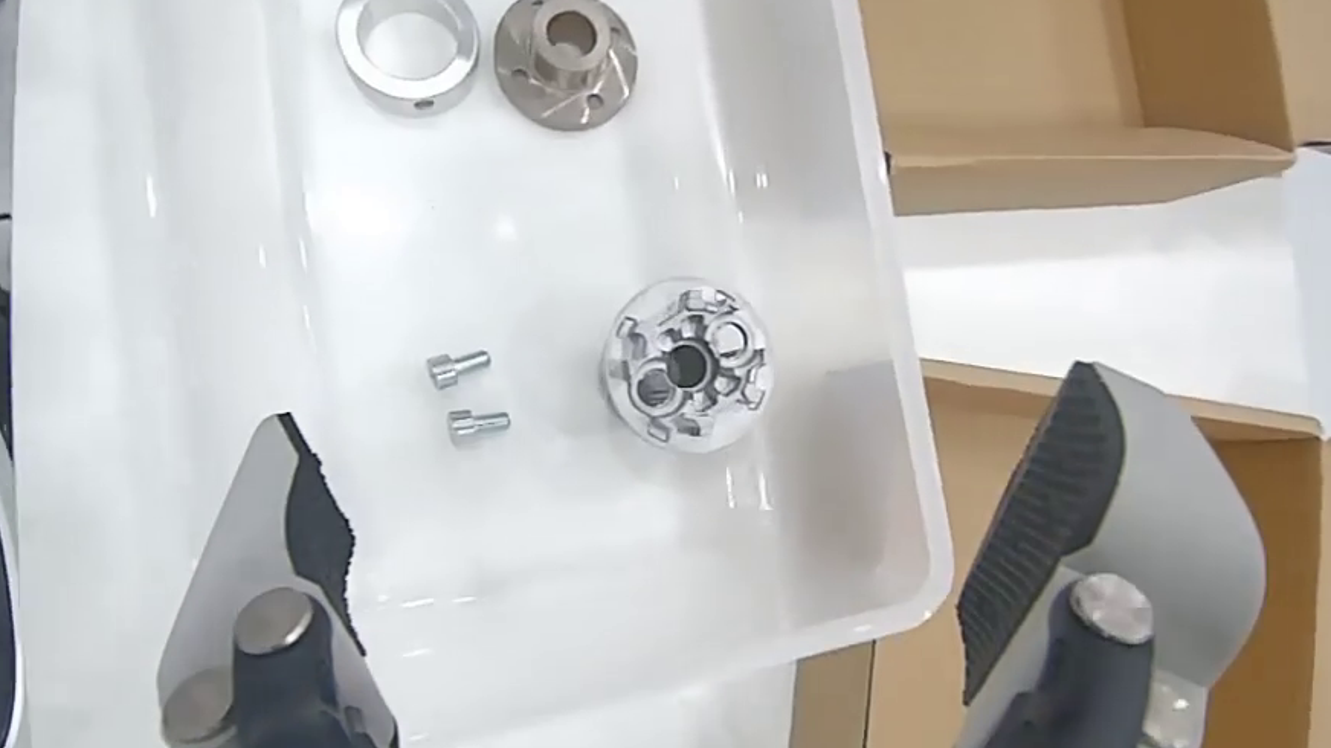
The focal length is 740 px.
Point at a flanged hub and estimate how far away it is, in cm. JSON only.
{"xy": [567, 58], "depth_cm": 27.7}
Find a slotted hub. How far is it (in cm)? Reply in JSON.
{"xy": [684, 362], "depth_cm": 24.9}
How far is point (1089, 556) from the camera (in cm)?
7.9
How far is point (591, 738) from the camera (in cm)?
27.3
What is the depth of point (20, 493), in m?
0.230
